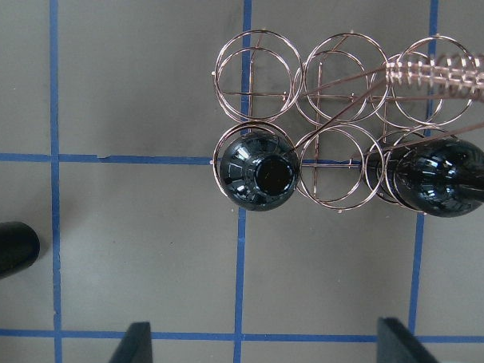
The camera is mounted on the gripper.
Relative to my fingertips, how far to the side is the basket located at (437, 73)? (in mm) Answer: right by 76 millimetres
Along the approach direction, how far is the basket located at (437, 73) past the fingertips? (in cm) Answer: about 1.0 centimetres
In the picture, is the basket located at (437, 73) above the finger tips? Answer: yes
